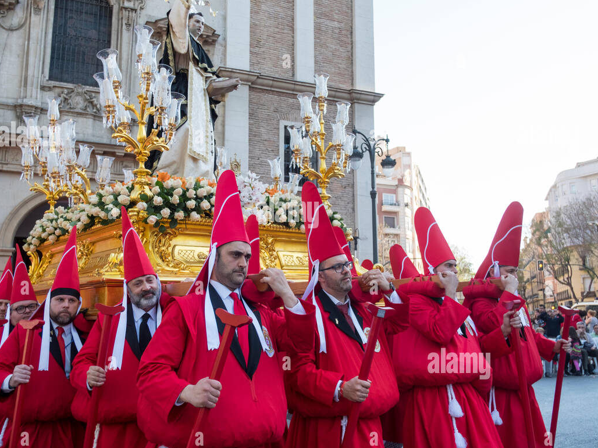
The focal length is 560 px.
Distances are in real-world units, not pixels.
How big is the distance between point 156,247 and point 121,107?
1.62m

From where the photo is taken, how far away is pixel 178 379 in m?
2.59

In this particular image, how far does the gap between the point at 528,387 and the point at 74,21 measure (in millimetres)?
15942

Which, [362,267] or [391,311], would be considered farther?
[362,267]

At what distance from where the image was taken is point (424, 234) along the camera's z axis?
444cm

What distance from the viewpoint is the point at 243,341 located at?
2.85 metres

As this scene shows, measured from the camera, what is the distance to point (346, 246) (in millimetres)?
4252

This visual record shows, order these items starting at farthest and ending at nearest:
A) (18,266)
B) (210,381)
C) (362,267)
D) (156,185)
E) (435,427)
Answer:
(362,267), (156,185), (18,266), (435,427), (210,381)

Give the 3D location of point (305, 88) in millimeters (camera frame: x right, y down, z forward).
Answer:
(209, -4351, 18110)

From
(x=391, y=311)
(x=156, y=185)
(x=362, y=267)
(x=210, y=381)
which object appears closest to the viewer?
(x=210, y=381)

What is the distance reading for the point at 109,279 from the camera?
15.9ft

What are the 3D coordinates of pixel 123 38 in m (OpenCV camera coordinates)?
(-4.97, -5.24, 15.87)

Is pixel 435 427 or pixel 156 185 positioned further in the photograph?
pixel 156 185

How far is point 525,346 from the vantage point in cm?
447

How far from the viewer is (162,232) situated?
17.8ft

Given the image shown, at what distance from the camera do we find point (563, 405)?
32.8ft

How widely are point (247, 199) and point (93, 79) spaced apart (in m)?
12.0

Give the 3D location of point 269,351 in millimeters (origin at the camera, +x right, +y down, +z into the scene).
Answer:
(-156, 679, 2942)

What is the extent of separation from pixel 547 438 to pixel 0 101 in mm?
14923

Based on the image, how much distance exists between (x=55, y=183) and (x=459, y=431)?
6.44 metres

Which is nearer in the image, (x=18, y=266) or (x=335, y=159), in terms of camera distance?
(x=18, y=266)

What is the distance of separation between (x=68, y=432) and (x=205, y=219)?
2355 millimetres

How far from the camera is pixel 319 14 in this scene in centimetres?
1904
